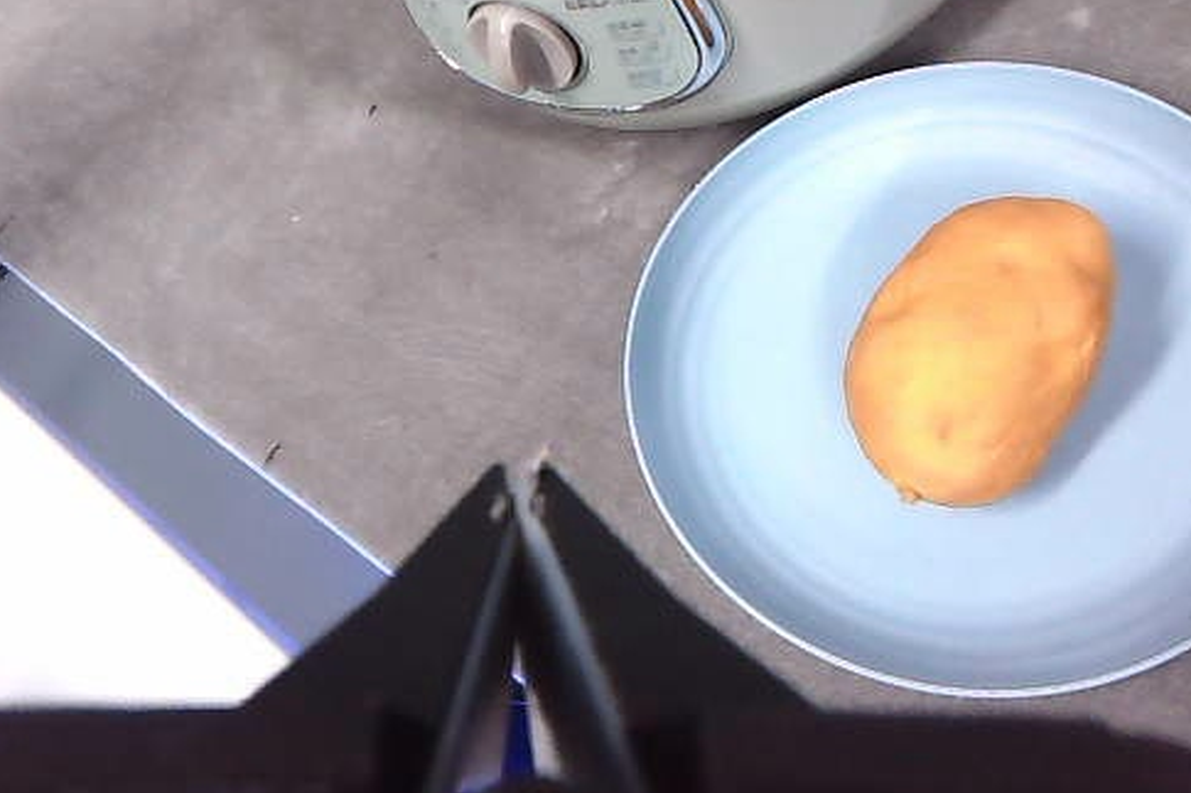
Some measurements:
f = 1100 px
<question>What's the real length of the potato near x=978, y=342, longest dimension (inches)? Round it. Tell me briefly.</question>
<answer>Physically, the potato near x=978, y=342 is about 4 in in length.</answer>
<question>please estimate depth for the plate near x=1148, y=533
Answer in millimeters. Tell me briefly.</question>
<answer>The plate near x=1148, y=533 lies at roughly 309 mm from the camera.</answer>
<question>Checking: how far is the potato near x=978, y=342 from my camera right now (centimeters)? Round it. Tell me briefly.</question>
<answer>The camera is separated from the potato near x=978, y=342 by 29 cm.</answer>
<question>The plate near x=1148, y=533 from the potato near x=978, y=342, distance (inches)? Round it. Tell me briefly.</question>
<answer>Taking depth into account, the plate near x=1148, y=533 and the potato near x=978, y=342 are 3 in apart.</answer>
